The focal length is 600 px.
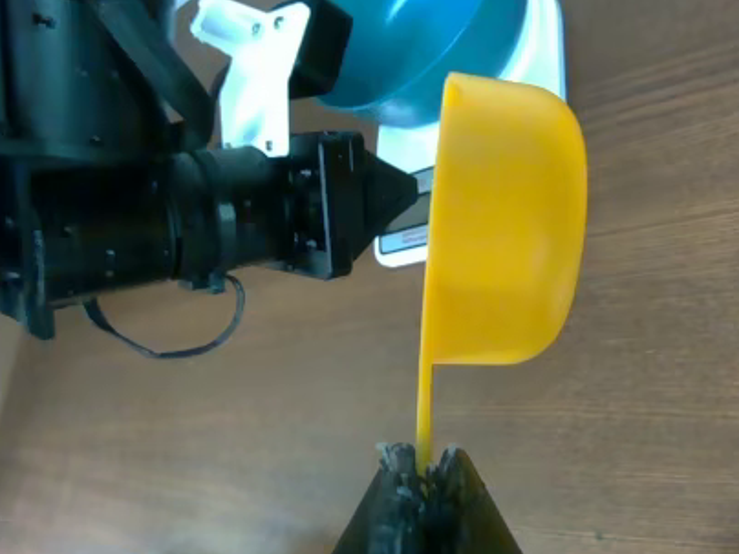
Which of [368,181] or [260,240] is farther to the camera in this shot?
[368,181]

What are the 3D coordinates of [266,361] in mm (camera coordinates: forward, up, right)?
(522, -71, -86)

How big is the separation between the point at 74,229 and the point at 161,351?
44.8 cm

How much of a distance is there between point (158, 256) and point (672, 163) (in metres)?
0.27

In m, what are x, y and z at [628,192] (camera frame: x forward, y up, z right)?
(0.330, 0.049, 0.151)

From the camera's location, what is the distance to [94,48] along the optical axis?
19.2 cm

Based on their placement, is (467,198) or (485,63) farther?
(485,63)

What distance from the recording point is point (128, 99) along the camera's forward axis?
0.20 metres

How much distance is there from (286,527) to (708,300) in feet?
1.10

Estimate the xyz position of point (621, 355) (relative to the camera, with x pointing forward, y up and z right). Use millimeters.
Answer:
(310, -43, 136)

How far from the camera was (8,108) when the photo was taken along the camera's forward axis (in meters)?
0.20

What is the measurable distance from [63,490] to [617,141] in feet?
2.28

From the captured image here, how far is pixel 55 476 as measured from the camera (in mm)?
736

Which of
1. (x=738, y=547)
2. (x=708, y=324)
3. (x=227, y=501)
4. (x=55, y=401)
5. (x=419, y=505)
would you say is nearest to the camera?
(x=419, y=505)

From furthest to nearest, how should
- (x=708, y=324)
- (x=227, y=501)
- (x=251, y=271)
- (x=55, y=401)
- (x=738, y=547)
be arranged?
1. (x=55, y=401)
2. (x=251, y=271)
3. (x=227, y=501)
4. (x=708, y=324)
5. (x=738, y=547)

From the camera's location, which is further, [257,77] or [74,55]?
[257,77]

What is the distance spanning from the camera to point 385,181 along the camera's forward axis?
0.32 meters

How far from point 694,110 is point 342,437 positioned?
316 mm

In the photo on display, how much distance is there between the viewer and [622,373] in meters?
0.31

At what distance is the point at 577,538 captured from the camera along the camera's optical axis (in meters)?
0.30

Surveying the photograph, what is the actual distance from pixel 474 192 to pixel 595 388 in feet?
0.83

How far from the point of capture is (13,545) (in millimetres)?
759

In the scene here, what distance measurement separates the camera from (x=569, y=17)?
0.39 meters
